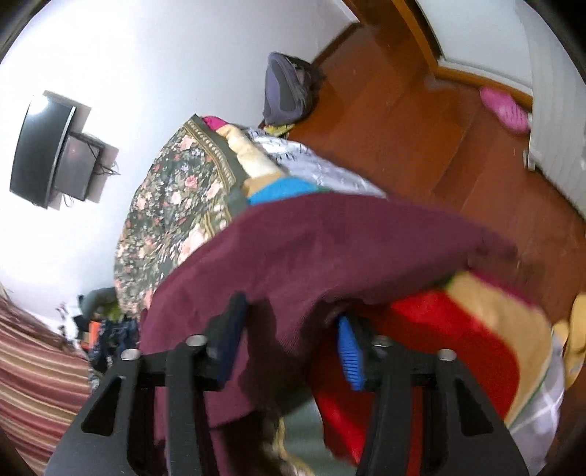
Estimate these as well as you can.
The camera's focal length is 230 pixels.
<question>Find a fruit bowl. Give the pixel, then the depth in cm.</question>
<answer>I can't find the fruit bowl in this picture.</answer>
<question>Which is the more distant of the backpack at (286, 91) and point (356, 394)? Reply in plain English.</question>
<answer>The backpack at (286, 91) is more distant.</answer>
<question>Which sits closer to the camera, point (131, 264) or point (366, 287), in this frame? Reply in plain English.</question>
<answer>Point (366, 287) is nearer the lens.</answer>
